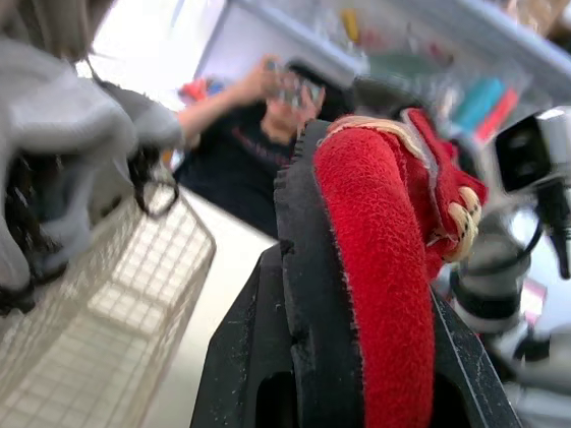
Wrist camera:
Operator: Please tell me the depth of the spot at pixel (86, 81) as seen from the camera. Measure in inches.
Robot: roughly 5.4 in
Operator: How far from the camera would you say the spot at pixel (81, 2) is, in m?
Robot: roughly 0.193 m
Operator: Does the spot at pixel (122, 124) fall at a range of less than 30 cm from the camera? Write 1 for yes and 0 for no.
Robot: 1
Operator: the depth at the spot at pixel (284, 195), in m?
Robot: roughly 0.073 m
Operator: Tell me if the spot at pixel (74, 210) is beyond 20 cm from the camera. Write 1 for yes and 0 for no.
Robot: 0
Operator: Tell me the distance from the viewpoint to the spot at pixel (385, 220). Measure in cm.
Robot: roughly 6.1 cm
